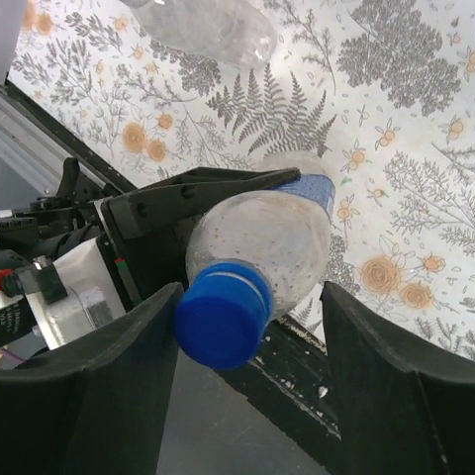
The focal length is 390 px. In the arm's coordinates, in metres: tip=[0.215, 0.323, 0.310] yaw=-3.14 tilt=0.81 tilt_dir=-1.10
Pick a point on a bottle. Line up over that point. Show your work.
Bottle: at (257, 252)
Going straight down, the gripper lands at: (253, 291)
Offset right in the picture ≈ -0.003 m
Offset up in the picture ≈ 0.014 m
Picture right, in the arm's axes = (cos(yaw), sin(yaw)) = (cos(-3.14), sin(-3.14)) = (-1.000, -0.002)
Picture up, in the arm's axes = (-sin(yaw), cos(yaw)) = (0.002, -1.000)
Move = offset right · picture right + offset up · picture up = -0.003 · (-1.000, -0.002) + 0.014 · (0.002, -1.000) = (0.003, -0.014) m
Goal = tip + move = (0.215, 0.323) + (0.003, -0.014) = (0.218, 0.309) m
Distance to move = √(0.003² + (-0.014)²) = 0.014 m
Lined up before moving (within 0.02 m)? 0.014 < 0.02, so yes
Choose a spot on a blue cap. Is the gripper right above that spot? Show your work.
Blue cap: at (224, 309)
Going straight down, the gripper lands at: (253, 291)
Offset right in the picture ≈ 0.004 m
Offset up in the picture ≈ 0.003 m
Picture right, in the arm's axes = (cos(yaw), sin(yaw)) = (cos(-3.14), sin(-3.14)) = (-1.000, -0.002)
Picture up, in the arm's axes = (-sin(yaw), cos(yaw)) = (0.002, -1.000)
Move = offset right · picture right + offset up · picture up = 0.004 · (-1.000, -0.002) + 0.003 · (0.002, -1.000) = (-0.004, -0.003) m
Goal = tip + move = (0.215, 0.323) + (-0.004, -0.003) = (0.211, 0.320) m
Distance to move = √((-0.004)² + (-0.003)²) = 0.005 m
Lined up (within 0.02 m)? 0.005 < 0.02, so yes
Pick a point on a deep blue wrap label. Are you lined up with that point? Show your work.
Deep blue wrap label: at (312, 183)
Going straight down, the gripper lands at: (253, 291)
Offset right in the picture ≈ -0.014 m (as if seen from straight overhead; perspective puts the point's pixel right of the landing spot)
Offset up in the picture ≈ 0.039 m
Picture right, in the arm's axes = (cos(yaw), sin(yaw)) = (cos(-3.14), sin(-3.14)) = (-1.000, -0.002)
Picture up, in the arm's axes = (-sin(yaw), cos(yaw)) = (0.002, -1.000)
Move = offset right · picture right + offset up · picture up = -0.014 · (-1.000, -0.002) + 0.039 · (0.002, -1.000) = (0.014, -0.039) m
Goal = tip + move = (0.215, 0.323) + (0.014, -0.039) = (0.229, 0.284) m
Distance to move = √(0.014² + (-0.039)²) = 0.041 m
Lined up (within 0.02 m)? 0.041 ≥ 0.02, so no
